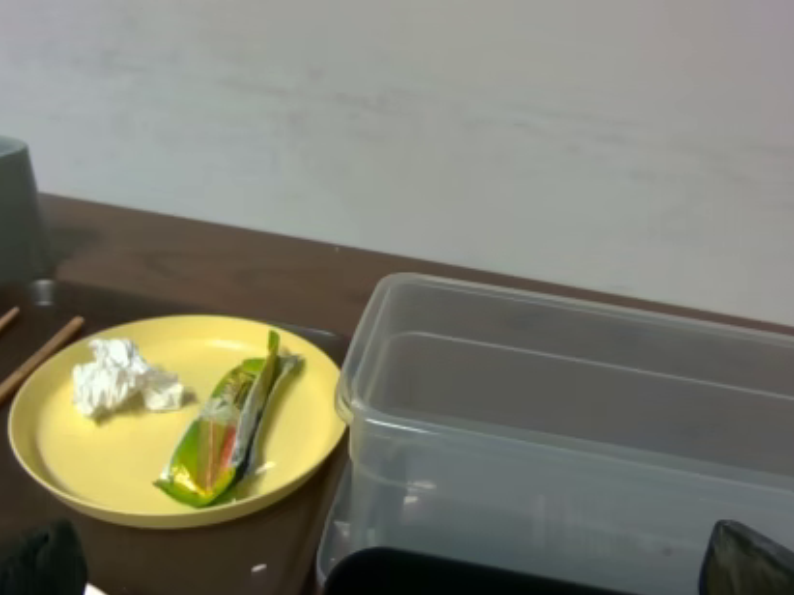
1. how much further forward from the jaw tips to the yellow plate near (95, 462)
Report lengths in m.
Roughly 0.202 m.
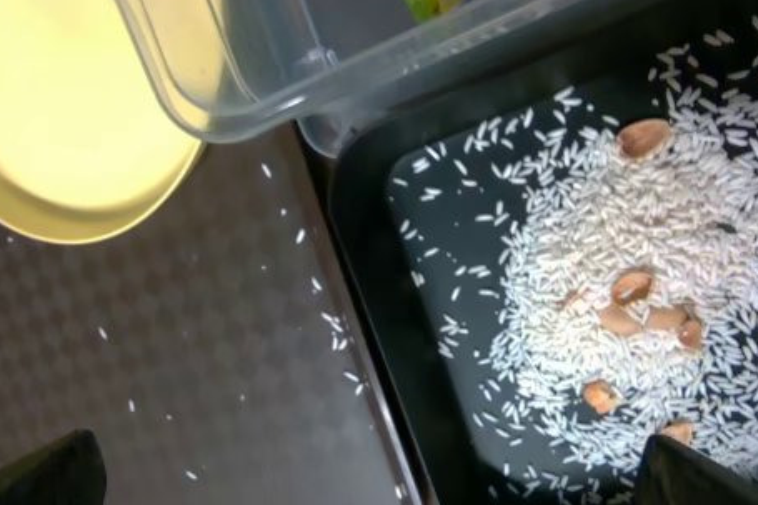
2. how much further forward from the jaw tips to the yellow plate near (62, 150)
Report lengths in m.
Roughly 0.197 m.
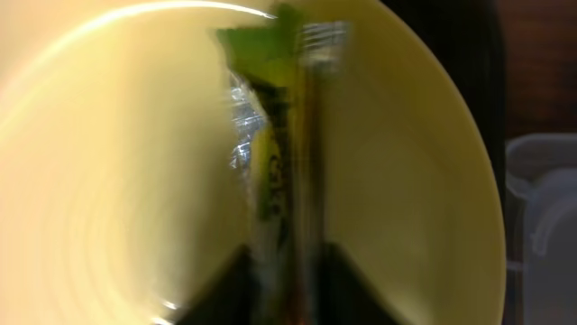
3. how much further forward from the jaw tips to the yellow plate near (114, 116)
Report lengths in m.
Roughly 0.021 m.
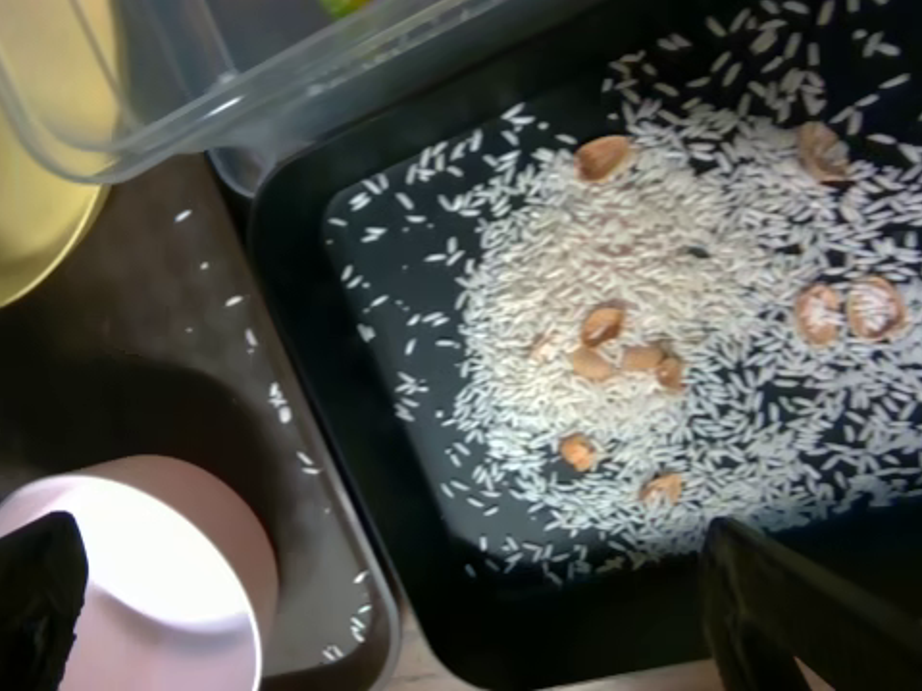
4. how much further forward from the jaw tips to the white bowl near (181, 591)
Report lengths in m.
Roughly 0.130 m.
